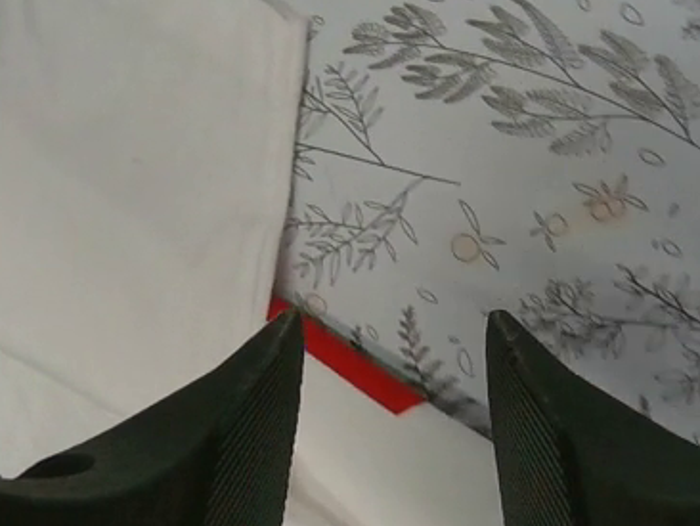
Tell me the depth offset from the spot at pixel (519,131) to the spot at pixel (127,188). 8.1 centimetres
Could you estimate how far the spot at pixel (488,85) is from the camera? 20.7 centimetres
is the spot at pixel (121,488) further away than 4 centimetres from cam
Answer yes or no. yes
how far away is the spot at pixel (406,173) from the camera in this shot 22.4 centimetres
